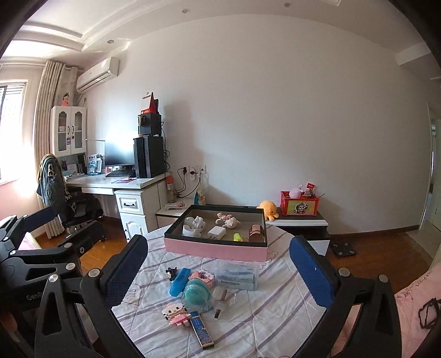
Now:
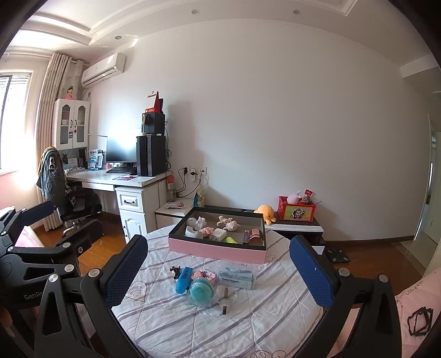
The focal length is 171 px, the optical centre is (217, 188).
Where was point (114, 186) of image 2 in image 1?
[114, 190]
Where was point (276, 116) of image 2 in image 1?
[273, 110]
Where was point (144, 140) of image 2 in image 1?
[141, 141]
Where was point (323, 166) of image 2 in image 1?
[324, 158]
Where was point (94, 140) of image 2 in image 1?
[92, 145]
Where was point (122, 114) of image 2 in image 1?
[119, 117]
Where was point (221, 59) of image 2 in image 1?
[215, 56]
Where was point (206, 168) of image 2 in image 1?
[205, 166]
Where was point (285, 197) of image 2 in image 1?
[287, 192]
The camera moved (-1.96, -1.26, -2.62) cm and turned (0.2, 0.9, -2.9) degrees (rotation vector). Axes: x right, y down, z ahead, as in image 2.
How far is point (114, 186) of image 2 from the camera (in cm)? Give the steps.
Same point in image 1: (114, 190)
Lens distortion: too large to triangulate
Depth ≈ 130.0 cm
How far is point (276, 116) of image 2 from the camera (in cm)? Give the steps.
Same point in image 1: (273, 110)
Lens distortion: too large to triangulate
Depth ≈ 144.5 cm
